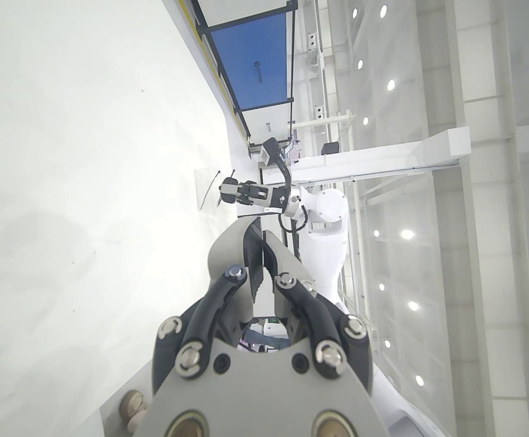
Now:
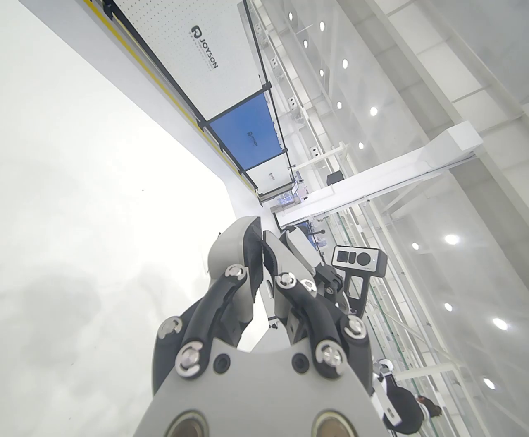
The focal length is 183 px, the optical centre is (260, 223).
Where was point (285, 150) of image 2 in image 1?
[290, 100]
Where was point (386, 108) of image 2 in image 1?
[404, 85]
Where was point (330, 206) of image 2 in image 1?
[317, 177]
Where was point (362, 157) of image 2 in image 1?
[362, 134]
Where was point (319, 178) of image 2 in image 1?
[314, 144]
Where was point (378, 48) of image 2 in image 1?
[425, 5]
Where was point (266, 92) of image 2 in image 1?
[289, 13]
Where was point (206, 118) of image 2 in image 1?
[209, 23]
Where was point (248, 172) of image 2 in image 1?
[244, 113]
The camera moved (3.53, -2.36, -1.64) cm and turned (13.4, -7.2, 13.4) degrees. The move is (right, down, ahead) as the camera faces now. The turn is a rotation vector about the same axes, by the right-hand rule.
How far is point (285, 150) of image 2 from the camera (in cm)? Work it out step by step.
In image 1: (290, 100)
Lens distortion: small
Corrected for the turn = (290, 100) rotated by (-13.4, 7.2, -13.4) degrees = (287, 147)
Parallax in y = 147 - 150 = -3 px, too small to triangulate
Estimated depth ~ 248.8 cm
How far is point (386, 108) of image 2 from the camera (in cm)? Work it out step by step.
In image 1: (404, 85)
Lens distortion: small
Corrected for the turn = (404, 85) rotated by (-13.4, 7.2, -13.4) degrees = (388, 105)
Parallax in y = 105 - 108 = -3 px, too small to triangulate
Estimated depth ~ 343.4 cm
